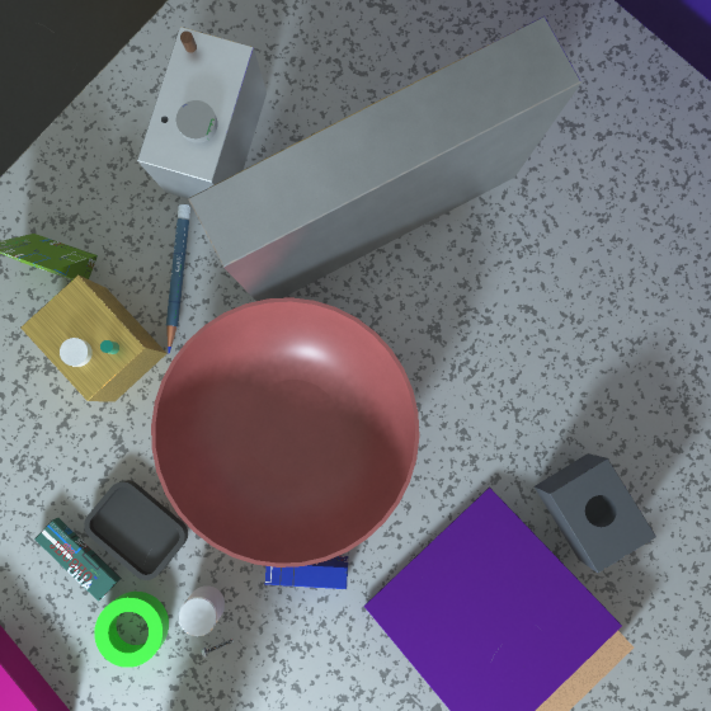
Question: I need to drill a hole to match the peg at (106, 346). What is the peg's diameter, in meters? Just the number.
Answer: 0.009

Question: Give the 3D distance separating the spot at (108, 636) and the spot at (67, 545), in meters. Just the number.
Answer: 0.079

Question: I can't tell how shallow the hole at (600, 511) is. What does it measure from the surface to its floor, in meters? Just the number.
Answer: 0.022

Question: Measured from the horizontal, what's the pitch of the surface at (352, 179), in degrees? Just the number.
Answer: 0

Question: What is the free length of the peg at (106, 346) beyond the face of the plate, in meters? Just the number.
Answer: 0.015

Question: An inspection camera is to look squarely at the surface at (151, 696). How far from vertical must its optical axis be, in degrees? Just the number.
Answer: 0

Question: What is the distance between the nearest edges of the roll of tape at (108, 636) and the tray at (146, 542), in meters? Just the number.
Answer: 0.013

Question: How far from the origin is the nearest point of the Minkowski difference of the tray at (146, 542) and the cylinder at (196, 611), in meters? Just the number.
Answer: 0.030

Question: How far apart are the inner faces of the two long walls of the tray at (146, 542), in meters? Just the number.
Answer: 0.045

